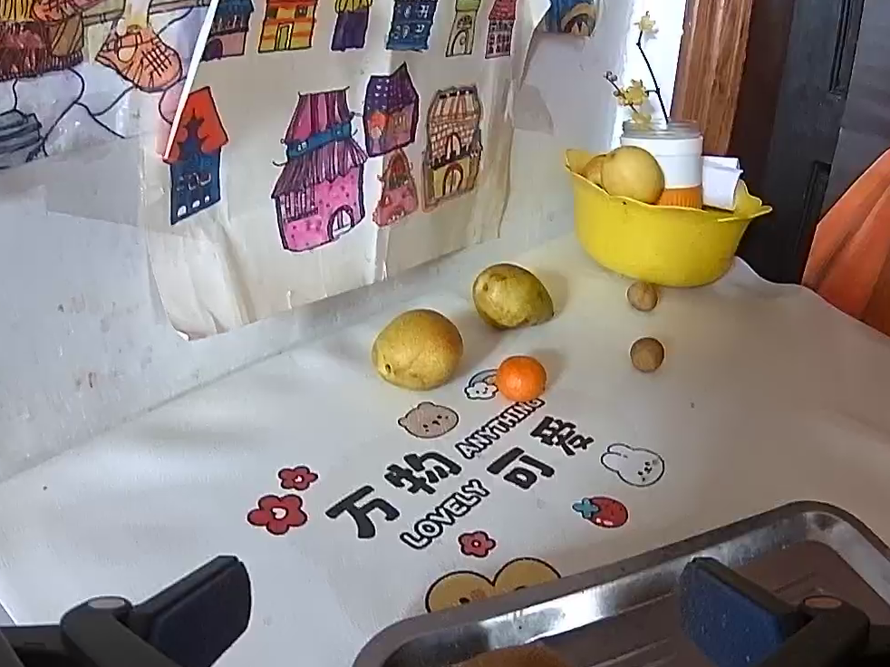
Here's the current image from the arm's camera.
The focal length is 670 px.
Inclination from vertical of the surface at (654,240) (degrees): 20
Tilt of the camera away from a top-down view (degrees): 62
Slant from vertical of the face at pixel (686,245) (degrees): 19
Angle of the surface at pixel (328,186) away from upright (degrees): 2
